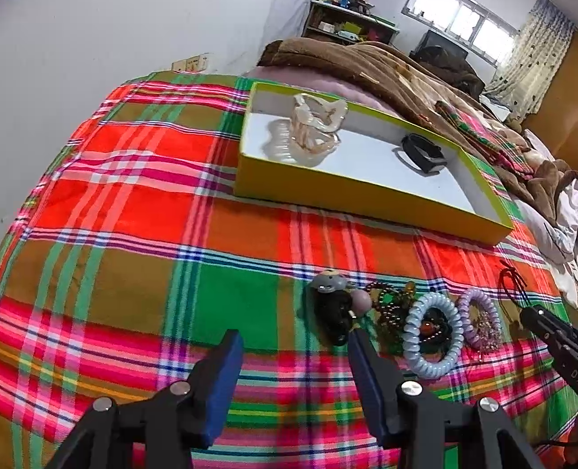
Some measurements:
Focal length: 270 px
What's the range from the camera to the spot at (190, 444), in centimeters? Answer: 5.7 cm
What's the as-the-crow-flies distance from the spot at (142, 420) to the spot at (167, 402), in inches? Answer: 0.4 in
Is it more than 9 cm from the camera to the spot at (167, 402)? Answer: no
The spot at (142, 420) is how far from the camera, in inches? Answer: 2.3 in
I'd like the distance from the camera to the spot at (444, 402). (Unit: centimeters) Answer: 6.2 cm
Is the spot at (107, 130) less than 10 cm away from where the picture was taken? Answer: no
